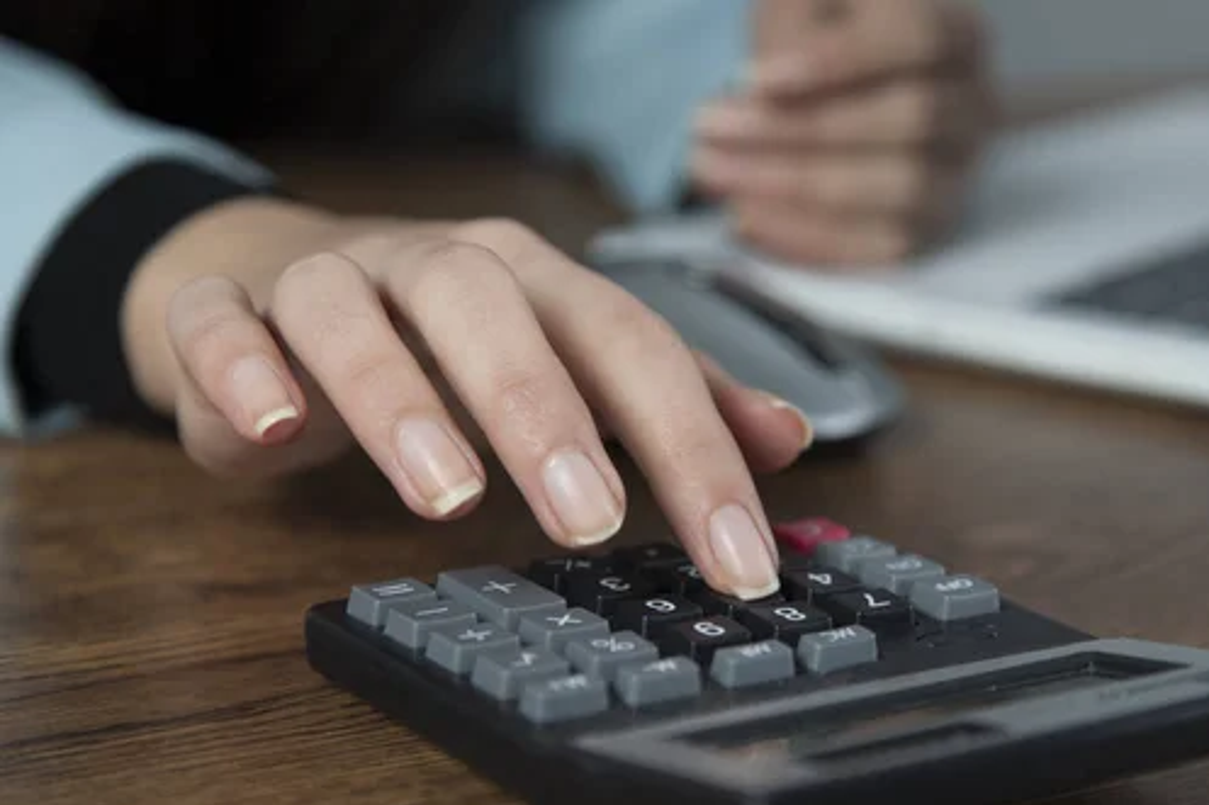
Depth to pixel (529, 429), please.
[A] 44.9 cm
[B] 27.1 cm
A
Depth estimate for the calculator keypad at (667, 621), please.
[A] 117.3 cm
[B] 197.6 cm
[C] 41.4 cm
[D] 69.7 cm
C
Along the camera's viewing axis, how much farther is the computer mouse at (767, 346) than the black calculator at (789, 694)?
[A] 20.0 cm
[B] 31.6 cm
A
